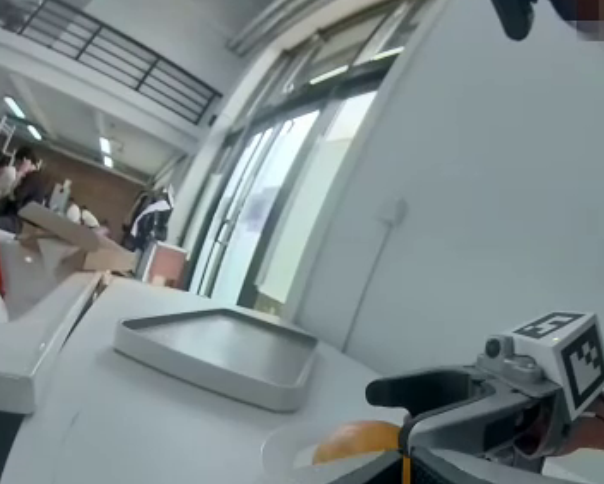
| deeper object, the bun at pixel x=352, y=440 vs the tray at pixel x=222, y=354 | tray |
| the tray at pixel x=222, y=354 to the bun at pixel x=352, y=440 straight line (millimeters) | 296 |
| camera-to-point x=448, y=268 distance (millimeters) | 655 |
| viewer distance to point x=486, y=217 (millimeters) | 629 |
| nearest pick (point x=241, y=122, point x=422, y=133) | point x=422, y=133 |
